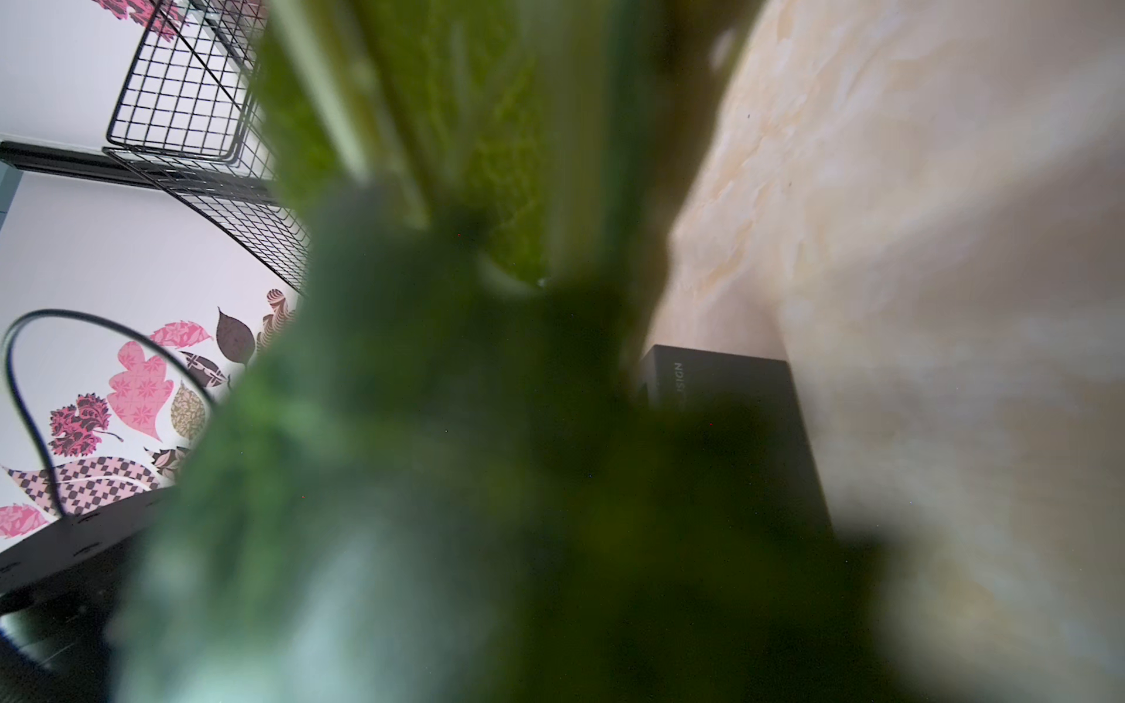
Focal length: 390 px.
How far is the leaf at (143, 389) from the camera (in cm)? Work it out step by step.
True size ~ 8.9 cm
Opposite edges: (109, 380), (168, 397)
Apparent size = sqrt((168 - 109)**2 + (397 - 380)**2) = 61 px
Distance = focal length * true size / apparent size = 390 * 8.9 / 61 = 56.9 cm
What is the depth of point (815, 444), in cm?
14.8
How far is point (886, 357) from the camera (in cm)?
12.4
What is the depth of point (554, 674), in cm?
6.2
